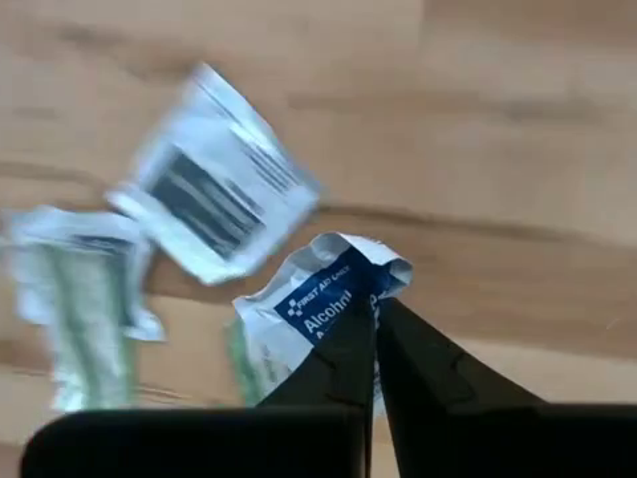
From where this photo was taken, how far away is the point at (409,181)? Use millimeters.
135 millimeters

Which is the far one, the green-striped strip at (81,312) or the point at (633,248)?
the green-striped strip at (81,312)

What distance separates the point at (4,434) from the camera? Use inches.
7.8 inches

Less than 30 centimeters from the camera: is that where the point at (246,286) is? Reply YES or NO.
YES

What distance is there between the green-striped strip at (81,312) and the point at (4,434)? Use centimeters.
8.6 centimeters

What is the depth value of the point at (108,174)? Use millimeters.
147 millimeters

